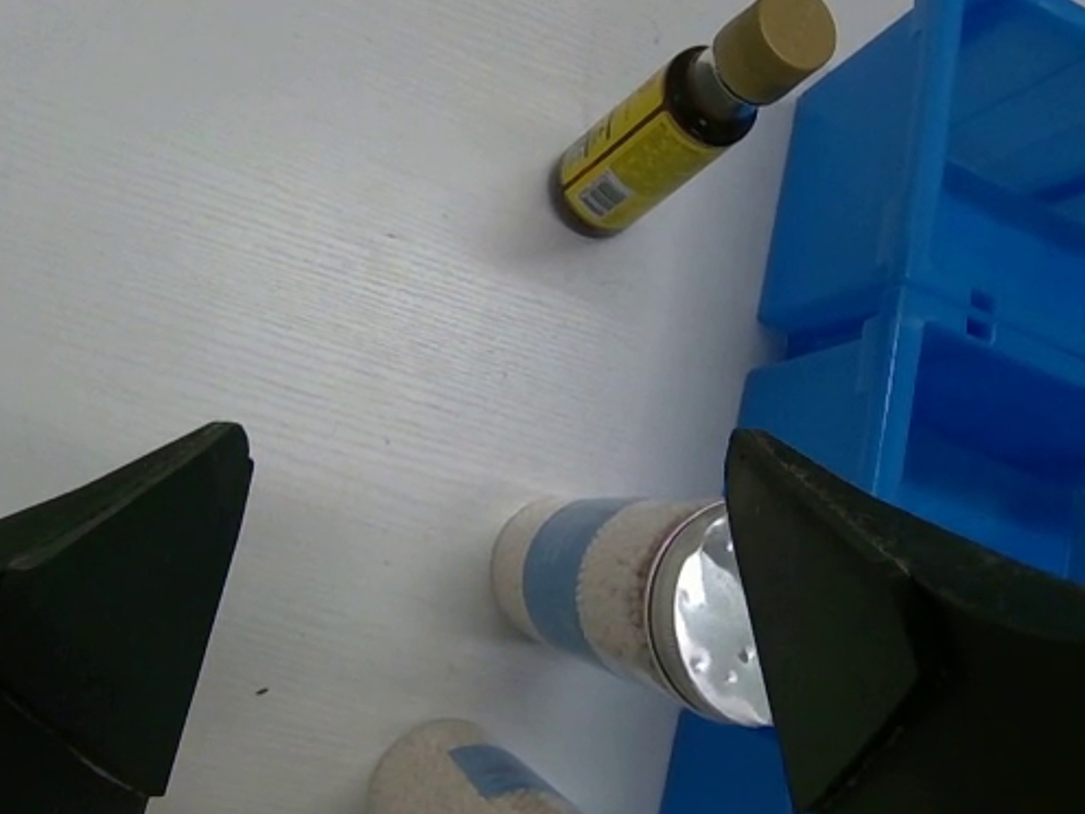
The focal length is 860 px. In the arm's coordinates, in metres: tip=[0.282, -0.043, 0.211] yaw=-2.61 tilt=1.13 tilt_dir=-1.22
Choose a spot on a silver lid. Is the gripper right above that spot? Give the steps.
Silver lid: at (701, 631)
Spot straight below the gripper: (320, 496)
Gap right in the picture ~ 0.075 m
Gap up in the picture ~ -0.038 m
Picture right, in the arm's axes = (cos(yaw), sin(yaw)) = (cos(-2.61), sin(-2.61)) = (-0.862, -0.507)
Picture up, in the arm's axes = (-sin(yaw), cos(yaw)) = (0.507, -0.862)
Move = gap right * picture right + gap up * picture up = 0.075 * (-0.862, -0.507) + (-0.038) * (0.507, -0.862) = (-0.084, -0.005) m
Goal = tip + move = (0.282, -0.043) + (-0.084, -0.005) = (0.198, -0.048) m
Length of the move = sqrt((-0.084)**2 + (-0.005)**2) = 0.084 m
Lined up (within 0.02 m)? 0.084 >= 0.02, so no
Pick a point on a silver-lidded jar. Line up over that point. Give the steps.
Silver-lidded jar: at (624, 583)
Spot straight below the gripper: (320, 496)
Gap right in the picture ~ 0.067 m
Gap up in the picture ~ -0.028 m
Picture right, in the arm's axes = (cos(yaw), sin(yaw)) = (cos(-2.61), sin(-2.61)) = (-0.862, -0.507)
Picture up, in the arm's axes = (-sin(yaw), cos(yaw)) = (0.507, -0.862)
Move = gap right * picture right + gap up * picture up = 0.067 * (-0.862, -0.507) + (-0.028) * (0.507, -0.862) = (-0.072, -0.010) m
Goal = tip + move = (0.282, -0.043) + (-0.072, -0.010) = (0.210, -0.053) m
Length of the move = sqrt((-0.072)**2 + (-0.010)**2) = 0.073 m
Already lined up (within 0.02 m)? 0.073 >= 0.02, so no
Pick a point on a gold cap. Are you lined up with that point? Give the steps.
Gold cap: at (779, 40)
Spot straight below the gripper: (320, 496)
Gap right in the picture ~ 0.106 m
Gap up in the picture ~ 0.127 m
Picture right, in the arm's axes = (cos(yaw), sin(yaw)) = (cos(-2.61), sin(-2.61)) = (-0.862, -0.507)
Picture up, in the arm's axes = (-sin(yaw), cos(yaw)) = (0.507, -0.862)
Move = gap right * picture right + gap up * picture up = 0.106 * (-0.862, -0.507) + 0.127 * (0.507, -0.862) = (-0.027, -0.163) m
Goal = tip + move = (0.282, -0.043) + (-0.027, -0.163) = (0.255, -0.206) m
Length of the move = sqrt((-0.027)**2 + (-0.163)**2) = 0.165 m
Lined up (within 0.02 m)? 0.165 >= 0.02, so no
